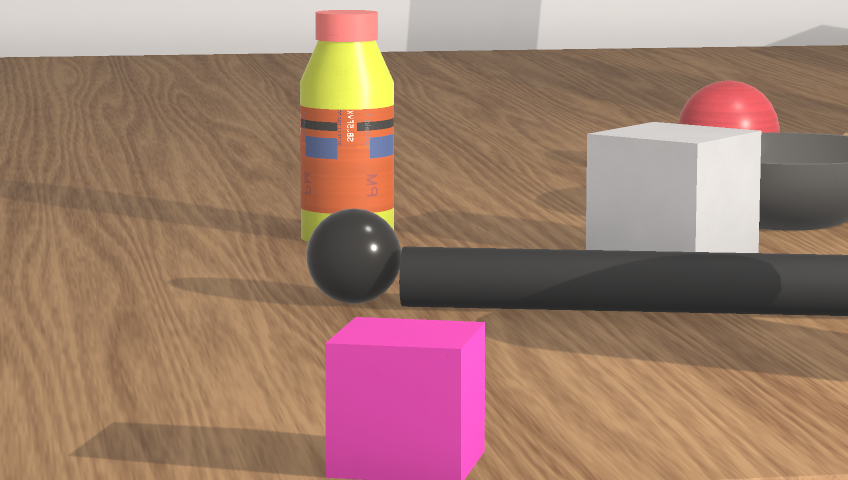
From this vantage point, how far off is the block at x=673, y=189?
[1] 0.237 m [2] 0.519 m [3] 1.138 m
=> 3
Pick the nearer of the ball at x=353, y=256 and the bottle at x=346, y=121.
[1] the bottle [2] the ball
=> 2
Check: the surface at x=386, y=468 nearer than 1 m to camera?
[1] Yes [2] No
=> 1
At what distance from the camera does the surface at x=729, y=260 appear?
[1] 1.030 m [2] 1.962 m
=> 1
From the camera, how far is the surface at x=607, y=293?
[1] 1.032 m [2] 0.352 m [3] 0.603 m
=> 1
